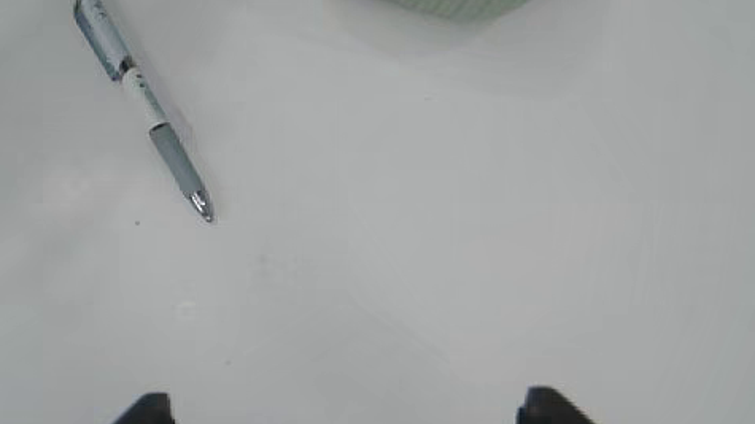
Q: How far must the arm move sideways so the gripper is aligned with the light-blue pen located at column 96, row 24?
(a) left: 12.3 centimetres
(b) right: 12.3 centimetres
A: a
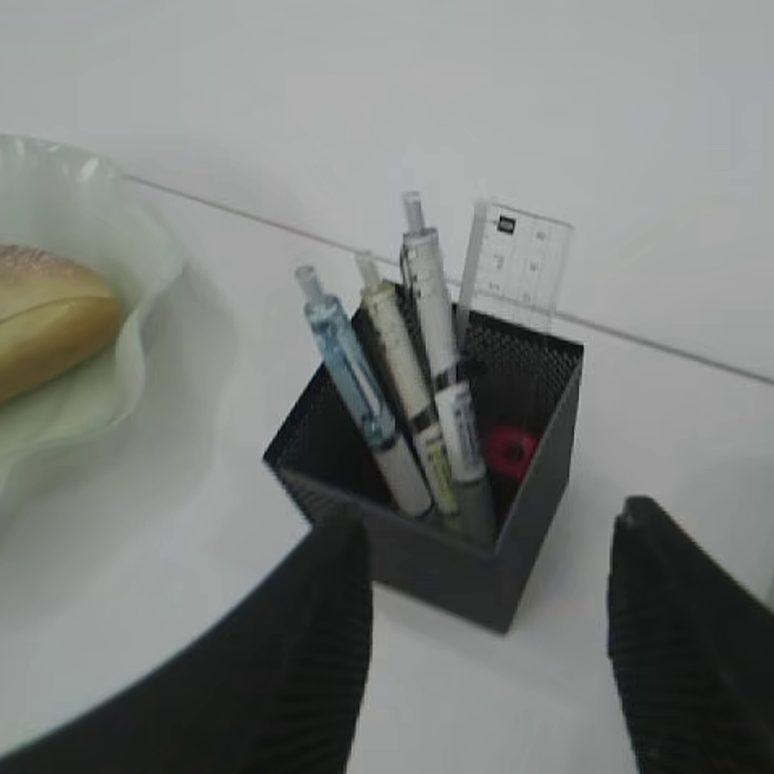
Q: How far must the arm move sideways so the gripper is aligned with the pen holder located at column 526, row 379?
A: Right: 1.5 centimetres.
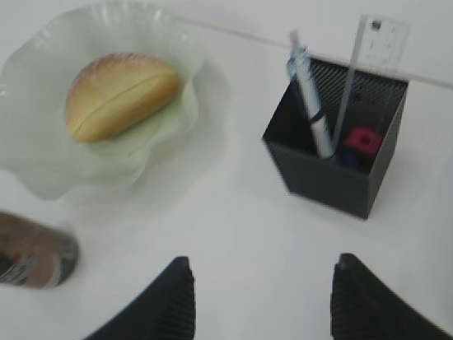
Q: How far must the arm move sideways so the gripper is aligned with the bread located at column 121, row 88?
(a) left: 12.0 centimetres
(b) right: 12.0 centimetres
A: a
